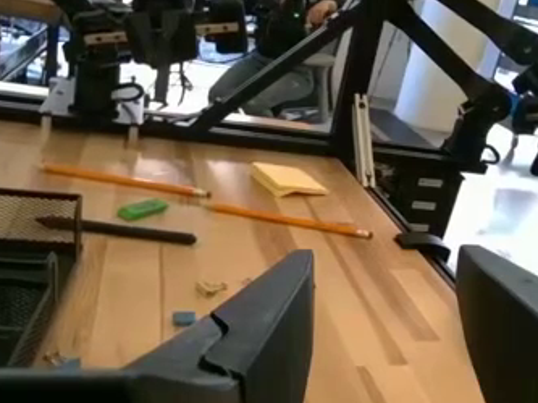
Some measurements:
Operator: How far forward must the end effector still travel before its fingertips draw level with the black pen?
Options: 31.0 cm | 52.5 cm
Robot: 31.0 cm
Operator: In this picture, the black pen is left of the gripper or right?
Options: right | left
Robot: left
